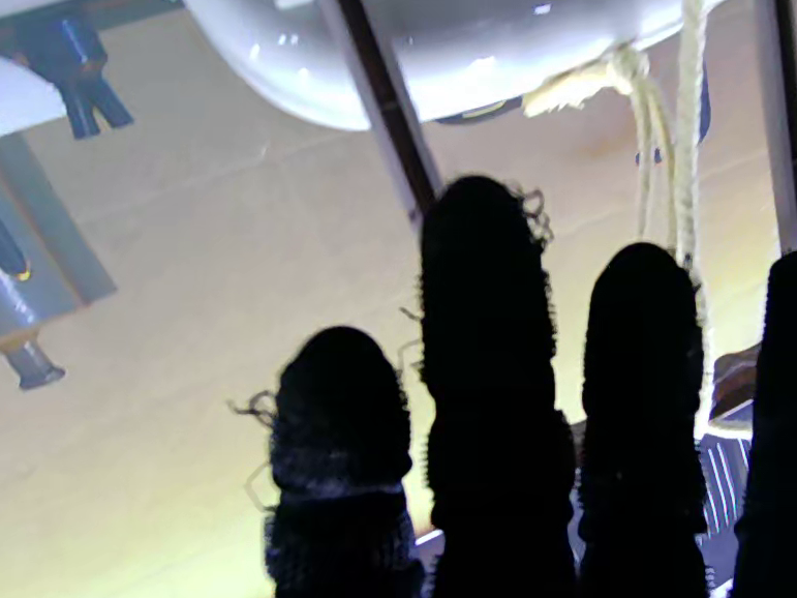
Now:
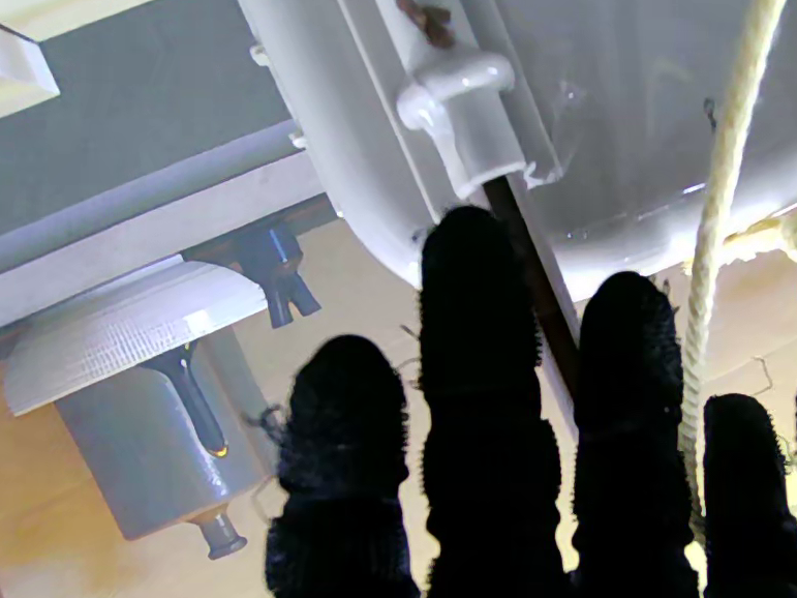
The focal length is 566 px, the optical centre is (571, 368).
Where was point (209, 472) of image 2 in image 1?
[10, 296]
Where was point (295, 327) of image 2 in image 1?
[103, 141]
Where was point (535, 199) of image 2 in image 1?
[380, 3]
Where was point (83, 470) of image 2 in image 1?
out of view
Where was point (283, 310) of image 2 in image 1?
[87, 120]
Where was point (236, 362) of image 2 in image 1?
[31, 175]
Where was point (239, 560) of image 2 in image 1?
[58, 392]
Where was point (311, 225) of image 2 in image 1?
[115, 20]
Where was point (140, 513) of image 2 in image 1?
out of view
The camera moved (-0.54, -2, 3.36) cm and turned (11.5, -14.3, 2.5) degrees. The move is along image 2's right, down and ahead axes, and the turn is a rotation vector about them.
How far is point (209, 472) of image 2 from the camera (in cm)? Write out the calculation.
Same point in image 1: (10, 296)
Lens distortion: too large to triangulate
Estimated depth ≈ 31.7 cm
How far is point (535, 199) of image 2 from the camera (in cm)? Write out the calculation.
Same point in image 1: (380, 3)
Lens distortion: small
Without the rotation = (380, 3) rotated by (-11.5, 14.3, -2.5) degrees = (528, 165)
Shift in y = 165 - 199 = -34 px
Pixels from centre = 165 - 368 = -203 px
Depth = (focal length × move down - pixels from centre × move ahead) / shift = (566 × (-2) - (-203) × 3.36) / (-34) = (-1132 - (-682.08)) / (-34) = -449.92 / (-34) = 13.2 cm
